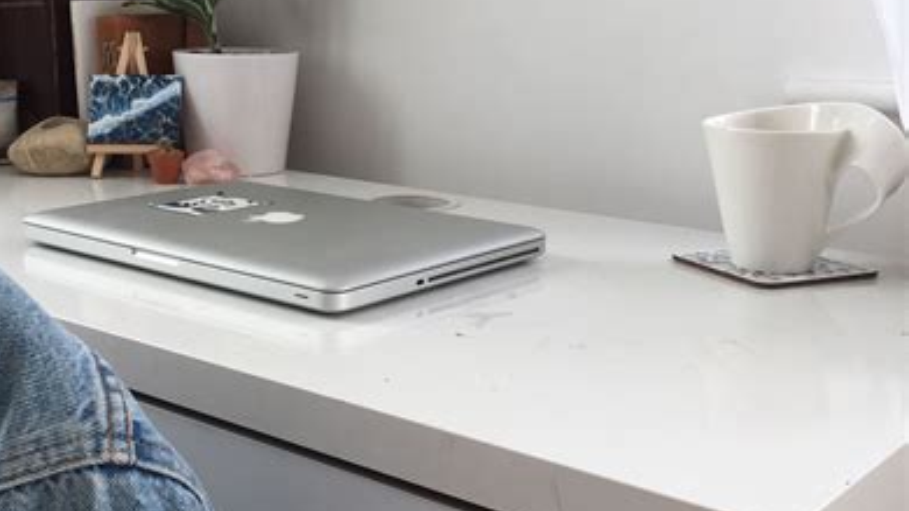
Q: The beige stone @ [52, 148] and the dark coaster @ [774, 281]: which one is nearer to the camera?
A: The dark coaster.
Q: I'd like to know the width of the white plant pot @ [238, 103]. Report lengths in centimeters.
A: 12.8 centimeters.
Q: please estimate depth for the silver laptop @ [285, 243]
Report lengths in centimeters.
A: 127.9 centimeters.
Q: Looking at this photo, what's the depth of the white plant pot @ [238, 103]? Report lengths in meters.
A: 1.623 meters.
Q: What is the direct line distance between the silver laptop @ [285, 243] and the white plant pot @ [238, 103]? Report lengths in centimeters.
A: 36.8 centimeters.
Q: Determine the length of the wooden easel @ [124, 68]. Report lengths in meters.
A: 0.134 meters.
